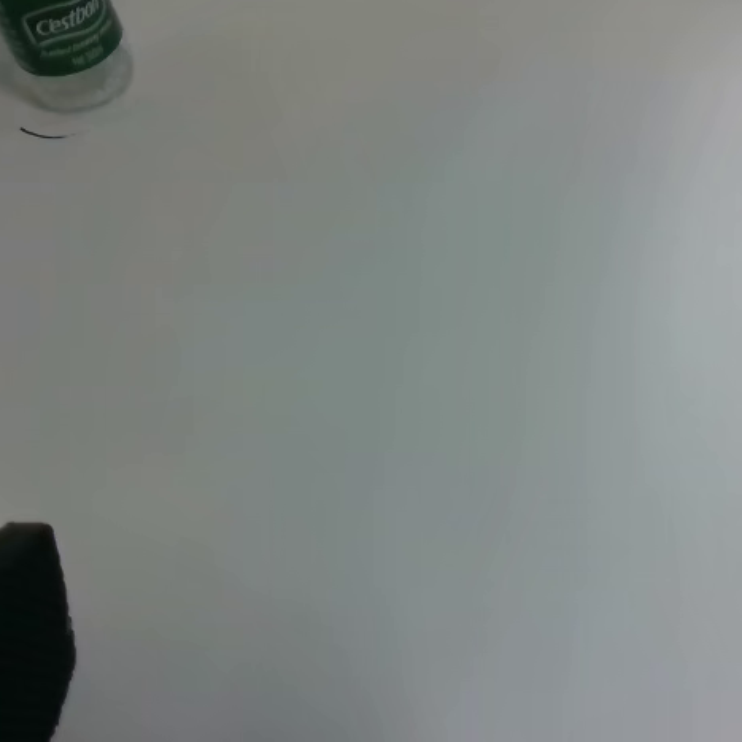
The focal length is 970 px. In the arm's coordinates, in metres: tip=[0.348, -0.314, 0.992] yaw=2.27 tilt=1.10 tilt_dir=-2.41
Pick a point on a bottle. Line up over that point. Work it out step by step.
Bottle: at (51, 35)
Where the gripper would land: below the image
Gap right in the image ≈ -0.186 m
Gap up in the image ≈ 0.357 m
Image right, in the arm's axes = (cos(yaw), sin(yaw)) = (cos(2.27), sin(2.27)) = (-0.644, 0.765)
Image up, in the arm's axes = (-sin(yaw), cos(yaw)) = (-0.765, -0.644)
Move = gap right * image right + gap up * image up = -0.186 * (-0.644, 0.765) + 0.357 * (-0.765, -0.644) = (-0.153, -0.372) m
New position = tip + move = (0.348, -0.314) + (-0.153, -0.372) = (0.195, -0.686) m
Distance to move = sqrt((-0.153)^2 + (-0.372)^2) = 0.402 m
Lined up already (within 0.02 m)? 0.402 >= 0.02, so no
